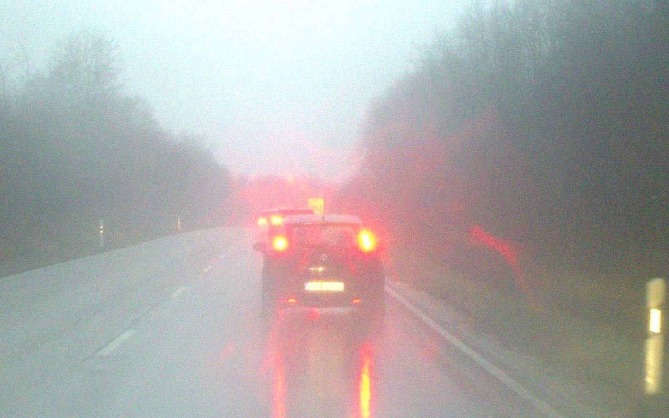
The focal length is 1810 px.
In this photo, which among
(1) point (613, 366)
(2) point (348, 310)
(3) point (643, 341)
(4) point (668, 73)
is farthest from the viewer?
(4) point (668, 73)

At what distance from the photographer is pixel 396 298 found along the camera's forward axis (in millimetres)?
23533

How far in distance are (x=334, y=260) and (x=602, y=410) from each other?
957cm

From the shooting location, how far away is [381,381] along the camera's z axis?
23.4 meters

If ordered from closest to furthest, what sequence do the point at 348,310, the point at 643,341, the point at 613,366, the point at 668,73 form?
the point at 643,341 → the point at 613,366 → the point at 348,310 → the point at 668,73

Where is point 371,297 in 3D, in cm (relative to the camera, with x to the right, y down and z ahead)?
(48, 114, 2354)

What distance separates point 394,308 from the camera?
925 inches

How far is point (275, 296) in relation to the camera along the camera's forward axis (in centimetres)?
2350

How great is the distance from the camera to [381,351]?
23.5 m

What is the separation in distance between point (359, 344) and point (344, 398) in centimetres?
75

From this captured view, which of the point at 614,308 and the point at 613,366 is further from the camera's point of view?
the point at 613,366

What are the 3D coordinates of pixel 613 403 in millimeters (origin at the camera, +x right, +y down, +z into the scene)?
(2219, 1541, 14434)

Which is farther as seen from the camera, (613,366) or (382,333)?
(382,333)

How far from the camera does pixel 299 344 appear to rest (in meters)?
23.5

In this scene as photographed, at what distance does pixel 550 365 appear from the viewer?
1817 cm

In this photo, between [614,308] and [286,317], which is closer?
[614,308]

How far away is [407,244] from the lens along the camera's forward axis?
23.6 m

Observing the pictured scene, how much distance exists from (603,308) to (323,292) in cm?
928

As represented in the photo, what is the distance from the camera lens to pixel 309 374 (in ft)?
76.9

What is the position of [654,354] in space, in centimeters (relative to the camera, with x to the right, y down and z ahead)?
(254, 115, 1447)

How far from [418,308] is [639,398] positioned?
9132 millimetres

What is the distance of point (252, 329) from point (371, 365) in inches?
63.4

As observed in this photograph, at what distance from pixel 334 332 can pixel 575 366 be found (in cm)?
582
